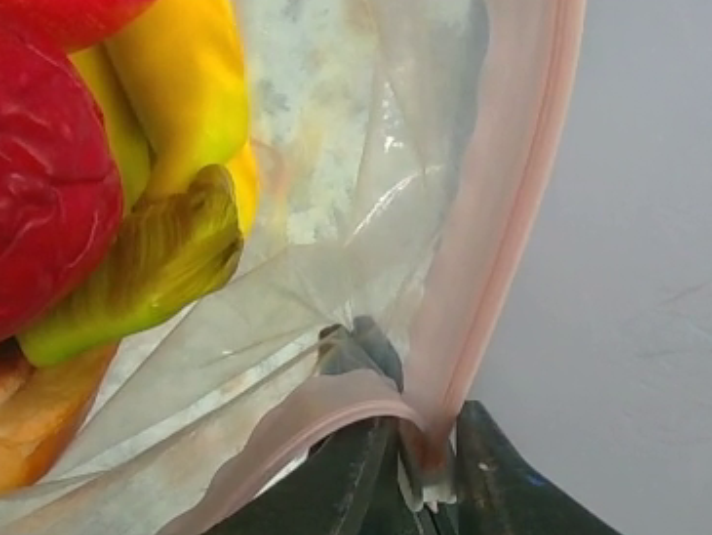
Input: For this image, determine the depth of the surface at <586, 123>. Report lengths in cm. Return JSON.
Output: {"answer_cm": 56.4}
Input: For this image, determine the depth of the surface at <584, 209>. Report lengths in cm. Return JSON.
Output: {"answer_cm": 57.0}
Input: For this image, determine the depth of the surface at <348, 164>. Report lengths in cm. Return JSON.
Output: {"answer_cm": 52.3}
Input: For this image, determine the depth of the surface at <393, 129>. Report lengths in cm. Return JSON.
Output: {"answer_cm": 55.1}
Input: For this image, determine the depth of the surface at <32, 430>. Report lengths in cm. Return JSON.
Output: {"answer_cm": 16.1}
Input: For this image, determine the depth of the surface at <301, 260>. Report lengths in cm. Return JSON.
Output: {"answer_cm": 50.3}
